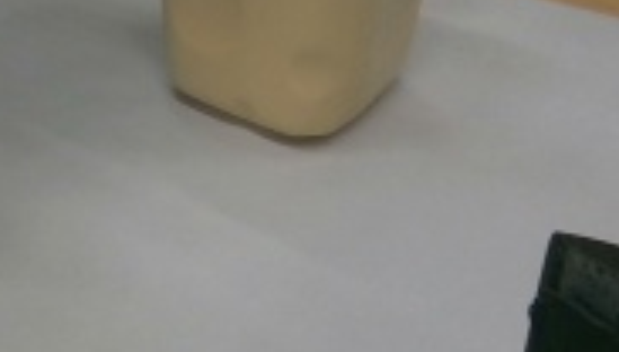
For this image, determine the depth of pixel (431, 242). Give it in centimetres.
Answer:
26.0
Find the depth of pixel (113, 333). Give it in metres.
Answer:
0.213
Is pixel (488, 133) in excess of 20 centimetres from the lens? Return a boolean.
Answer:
True
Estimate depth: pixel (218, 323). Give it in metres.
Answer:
0.222
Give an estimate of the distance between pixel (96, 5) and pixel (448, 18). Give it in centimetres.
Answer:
17.5
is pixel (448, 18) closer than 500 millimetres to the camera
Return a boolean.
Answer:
True
